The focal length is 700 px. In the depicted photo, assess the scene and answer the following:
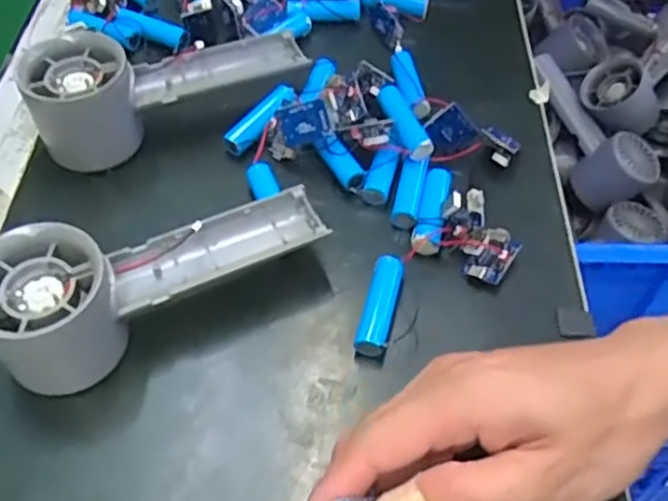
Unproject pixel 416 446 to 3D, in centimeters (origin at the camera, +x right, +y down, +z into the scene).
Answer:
(2.8, 6.7, 23.8)

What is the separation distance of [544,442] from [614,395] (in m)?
0.033

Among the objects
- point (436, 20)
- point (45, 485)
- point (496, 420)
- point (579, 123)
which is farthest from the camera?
point (579, 123)

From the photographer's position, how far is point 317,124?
0.378 meters

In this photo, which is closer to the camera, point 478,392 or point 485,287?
point 478,392

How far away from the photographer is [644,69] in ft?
2.038

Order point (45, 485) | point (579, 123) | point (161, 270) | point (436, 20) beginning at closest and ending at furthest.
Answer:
point (45, 485), point (161, 270), point (436, 20), point (579, 123)

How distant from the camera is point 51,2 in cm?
49.3

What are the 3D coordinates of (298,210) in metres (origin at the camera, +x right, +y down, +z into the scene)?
(-0.018, -0.020, 0.352)

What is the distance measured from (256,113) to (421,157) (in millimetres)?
97

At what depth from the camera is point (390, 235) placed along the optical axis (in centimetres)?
37.1

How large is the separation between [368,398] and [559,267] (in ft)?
0.409

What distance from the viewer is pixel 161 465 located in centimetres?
30.9

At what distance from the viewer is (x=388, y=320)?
32.5 centimetres

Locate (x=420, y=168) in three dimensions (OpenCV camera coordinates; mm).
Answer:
(48, -46, 385)

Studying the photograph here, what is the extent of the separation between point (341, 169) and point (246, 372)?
0.127 m

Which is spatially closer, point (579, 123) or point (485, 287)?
point (485, 287)

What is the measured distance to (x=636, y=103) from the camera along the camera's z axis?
615 millimetres

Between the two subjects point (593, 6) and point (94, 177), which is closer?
point (94, 177)

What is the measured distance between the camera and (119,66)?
380mm

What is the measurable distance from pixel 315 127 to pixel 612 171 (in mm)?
357

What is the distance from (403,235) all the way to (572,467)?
0.542ft

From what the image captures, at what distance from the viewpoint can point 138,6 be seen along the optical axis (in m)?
0.478
